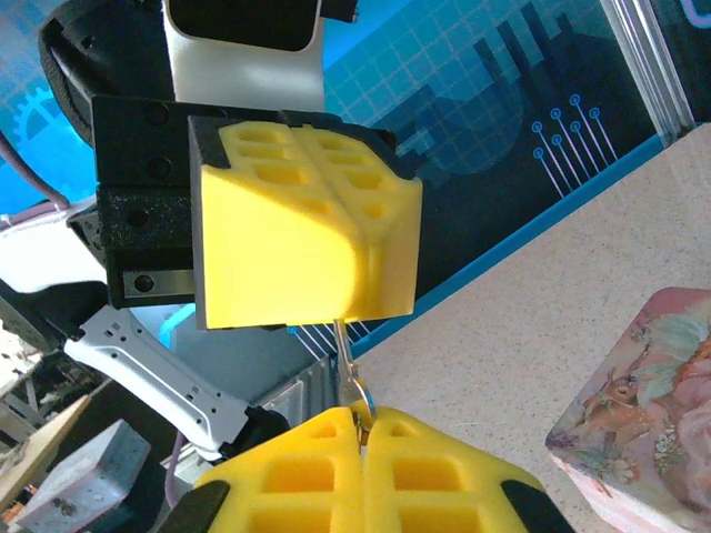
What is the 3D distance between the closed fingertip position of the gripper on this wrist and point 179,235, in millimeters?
86

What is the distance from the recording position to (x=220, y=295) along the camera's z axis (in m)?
0.09

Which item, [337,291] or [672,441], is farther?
[672,441]

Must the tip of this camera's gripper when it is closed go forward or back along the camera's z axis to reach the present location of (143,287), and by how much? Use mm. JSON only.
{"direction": "forward", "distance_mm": 52}

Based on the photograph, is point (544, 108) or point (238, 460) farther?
point (544, 108)

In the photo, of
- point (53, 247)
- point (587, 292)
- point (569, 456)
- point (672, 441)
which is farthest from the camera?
point (587, 292)

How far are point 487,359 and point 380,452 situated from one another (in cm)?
51.6

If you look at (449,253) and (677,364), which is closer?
(677,364)

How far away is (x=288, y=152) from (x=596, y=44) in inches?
31.13

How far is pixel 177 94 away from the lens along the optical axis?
143 millimetres

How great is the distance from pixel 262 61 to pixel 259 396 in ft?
2.62

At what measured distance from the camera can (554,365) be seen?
478mm

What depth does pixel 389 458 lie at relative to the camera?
7.1cm

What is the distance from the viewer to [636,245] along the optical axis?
1.798 ft

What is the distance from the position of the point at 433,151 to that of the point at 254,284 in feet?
2.27

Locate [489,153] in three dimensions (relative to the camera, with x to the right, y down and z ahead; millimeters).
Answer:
(225, -200, 739)

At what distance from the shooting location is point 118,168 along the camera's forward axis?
12.4 cm

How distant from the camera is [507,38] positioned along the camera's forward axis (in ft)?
2.23

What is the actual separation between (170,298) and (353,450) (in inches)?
3.95

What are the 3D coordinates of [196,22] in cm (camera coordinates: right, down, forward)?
(-4.7, -7.3, 12.6)

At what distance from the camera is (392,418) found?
85mm

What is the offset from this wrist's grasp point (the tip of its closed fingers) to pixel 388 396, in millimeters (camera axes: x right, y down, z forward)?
(43, 145, 526)

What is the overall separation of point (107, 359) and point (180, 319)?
1.211ft

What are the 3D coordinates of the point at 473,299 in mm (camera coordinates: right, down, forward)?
(183, 44, 683)

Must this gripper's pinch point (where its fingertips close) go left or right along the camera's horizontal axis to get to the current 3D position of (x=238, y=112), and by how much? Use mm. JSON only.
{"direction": "left", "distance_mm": 38}

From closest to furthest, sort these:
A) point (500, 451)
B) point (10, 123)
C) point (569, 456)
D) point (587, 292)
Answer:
point (569, 456) < point (500, 451) < point (587, 292) < point (10, 123)

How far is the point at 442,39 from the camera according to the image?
0.67m
